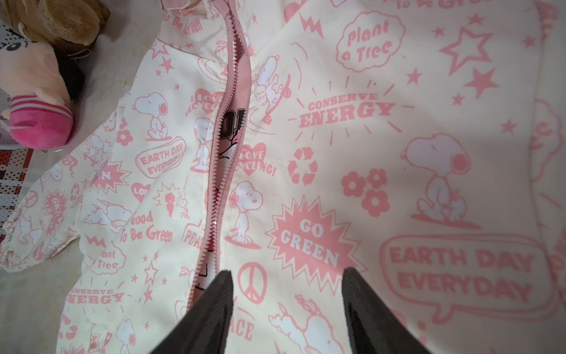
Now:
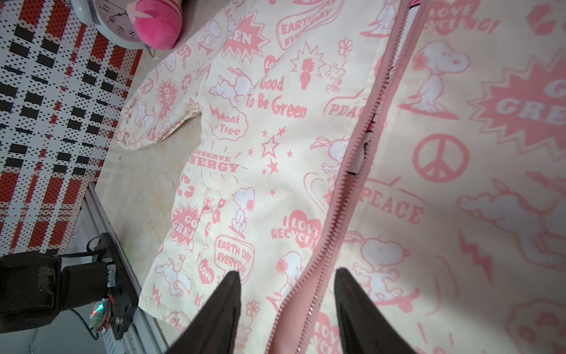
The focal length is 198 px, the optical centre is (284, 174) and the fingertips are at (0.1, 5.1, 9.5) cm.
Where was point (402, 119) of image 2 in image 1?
[228, 250]
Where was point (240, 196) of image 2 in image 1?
[121, 331]
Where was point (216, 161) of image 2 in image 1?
[98, 296]
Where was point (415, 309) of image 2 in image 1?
out of view
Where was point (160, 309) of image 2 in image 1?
out of view
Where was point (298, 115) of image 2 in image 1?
[167, 239]
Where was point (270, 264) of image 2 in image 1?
out of view
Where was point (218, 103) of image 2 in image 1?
[95, 230]
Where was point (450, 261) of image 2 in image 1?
out of view
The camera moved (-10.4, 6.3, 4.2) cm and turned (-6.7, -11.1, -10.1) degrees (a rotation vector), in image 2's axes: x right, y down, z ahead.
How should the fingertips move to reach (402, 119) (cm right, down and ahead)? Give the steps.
In image 1: (228, 250)
Lens distortion: small
Corrected for the turn = (228, 250) rotated by (6.7, 11.1, 10.1) degrees = (259, 215)
Disparity in x = 259 - 402 = -143 px
Pixels from centre = 259 - 284 = -25 px
Depth = (focal length * move right - pixels from centre * move ahead) / disparity = (198 * (-10.4) - (-25) * 4.2) / (-143) = (-2059.2 - (-105)) / (-143) = -1954.2 / (-143) = 13.7 cm
Right of the camera ≈ 8.2 cm
Down from the camera ≈ -3.5 cm
From the fingertips = (right, down, depth) - fingertips = (8.2, -3.5, 13.7) - (0.1, 5.1, 9.5) = (8.1, -8.6, 4.2) cm
Would closing now pinch that exact spot? no
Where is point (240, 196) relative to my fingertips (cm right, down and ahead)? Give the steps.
In image 1: (121, 331)
Lens distortion: small
Corrected for the turn = (121, 331) rotated by (6.7, 11.1, 10.1) degrees = (167, 259)
Disparity in x = 167 - 240 = -73 px
Pixels from centre = 167 - 284 = -117 px
Depth = (focal length * move right - pixels from centre * move ahead) / disparity = (198 * (-10.4) - (-117) * 4.2) / (-73) = (-2059.2 - (-491.4)) / (-73) = -1567.8 / (-73) = 21.5 cm
Right of the camera = (x - centre x) * depth / focal length = (240 - 284) * 21.5 / 198 = -4.8 cm
Down from the camera = (y - centre y) * depth / focal length = (196 - 174) * 21.5 / 198 = 2.4 cm
From the fingertips = (right, down, depth) - fingertips = (-4.8, 2.4, 21.5) - (0.1, 5.1, 9.5) = (-4.9, -2.7, 12.0) cm
Would closing now pinch that exact spot? no
